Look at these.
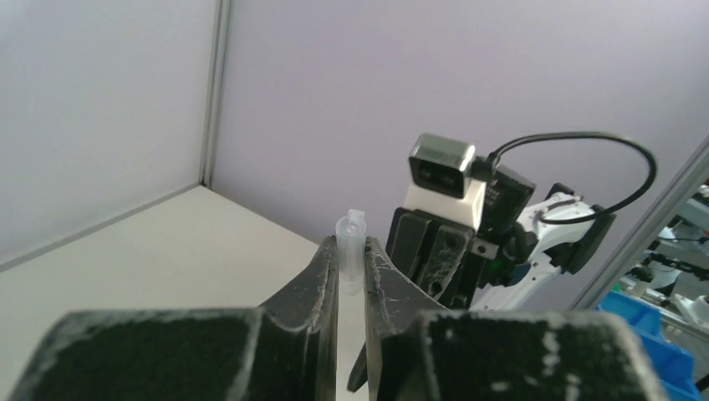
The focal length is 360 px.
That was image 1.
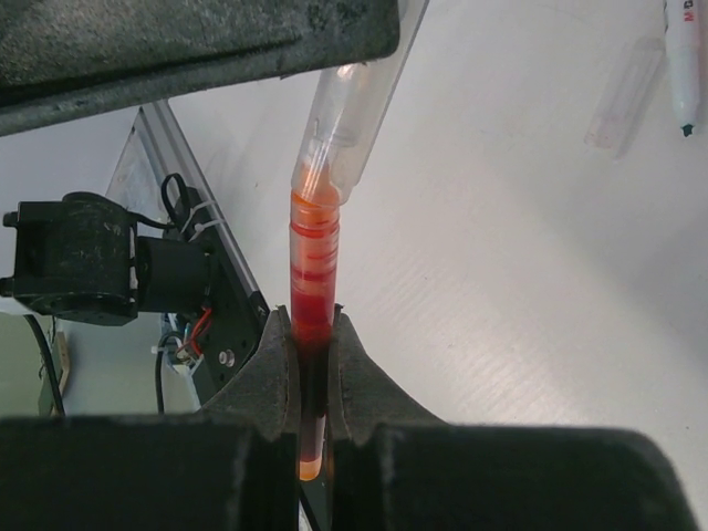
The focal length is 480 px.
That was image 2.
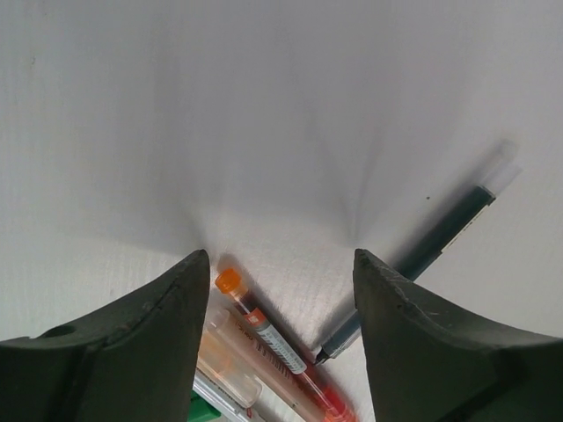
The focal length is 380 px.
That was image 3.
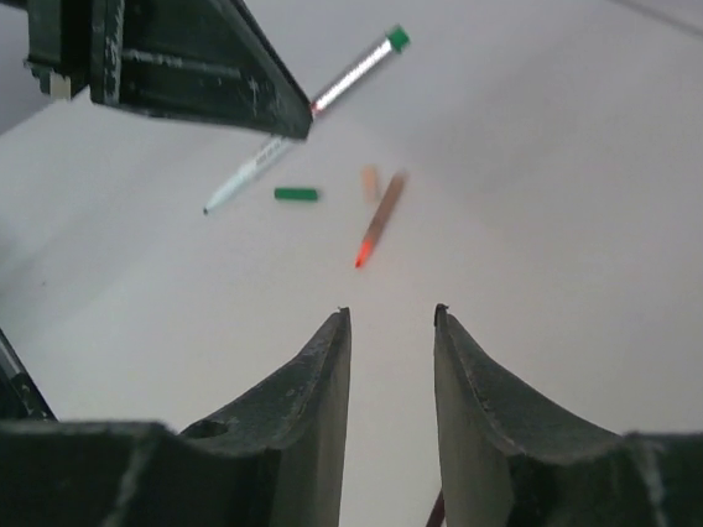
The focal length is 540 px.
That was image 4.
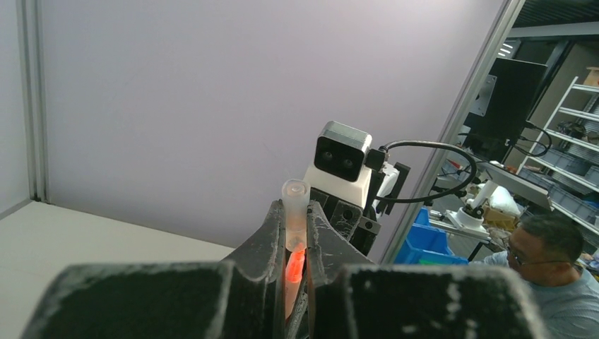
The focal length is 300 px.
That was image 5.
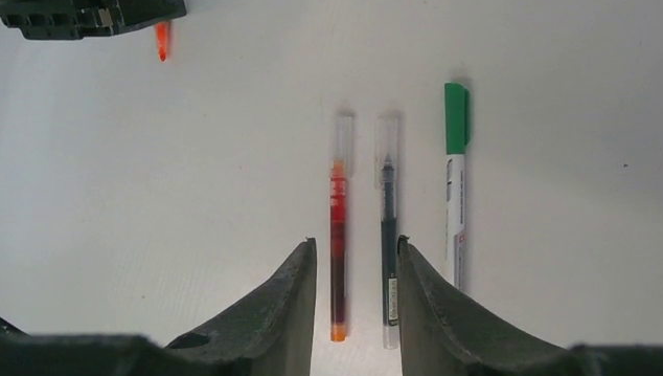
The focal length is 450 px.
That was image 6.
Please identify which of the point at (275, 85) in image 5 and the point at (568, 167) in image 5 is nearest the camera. The point at (275, 85) in image 5
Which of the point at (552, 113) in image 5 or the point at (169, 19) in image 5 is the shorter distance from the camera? The point at (169, 19) in image 5
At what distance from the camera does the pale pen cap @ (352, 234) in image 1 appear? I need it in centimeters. About 13.3 cm
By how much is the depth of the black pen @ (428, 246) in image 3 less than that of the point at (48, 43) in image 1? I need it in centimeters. 41.2 cm
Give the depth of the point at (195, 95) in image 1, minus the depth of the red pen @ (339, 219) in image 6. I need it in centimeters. 62.0 cm
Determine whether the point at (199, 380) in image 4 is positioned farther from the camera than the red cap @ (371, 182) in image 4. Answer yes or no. No
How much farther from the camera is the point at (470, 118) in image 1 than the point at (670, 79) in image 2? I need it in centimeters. 56.3 cm
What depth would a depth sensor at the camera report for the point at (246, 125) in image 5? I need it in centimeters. About 78.9 cm
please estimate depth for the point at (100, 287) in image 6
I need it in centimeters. About 37.3 cm
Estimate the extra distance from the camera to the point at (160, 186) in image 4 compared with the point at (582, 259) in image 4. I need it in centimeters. About 13.2 cm
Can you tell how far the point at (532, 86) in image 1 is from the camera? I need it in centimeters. About 68.9 cm
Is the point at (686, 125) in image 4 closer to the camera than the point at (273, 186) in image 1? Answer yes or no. Yes
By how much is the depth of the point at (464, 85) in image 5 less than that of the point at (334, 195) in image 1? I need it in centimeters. 18.3 cm
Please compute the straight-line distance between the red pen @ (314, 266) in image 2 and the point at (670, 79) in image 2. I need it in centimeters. About 17.3 cm
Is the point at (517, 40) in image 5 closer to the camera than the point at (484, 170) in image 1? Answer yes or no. No
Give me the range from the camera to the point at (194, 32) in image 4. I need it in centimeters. About 21.3 cm
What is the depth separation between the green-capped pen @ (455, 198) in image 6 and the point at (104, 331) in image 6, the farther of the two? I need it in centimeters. About 11.1 cm
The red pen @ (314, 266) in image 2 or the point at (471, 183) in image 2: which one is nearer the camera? The red pen @ (314, 266) in image 2
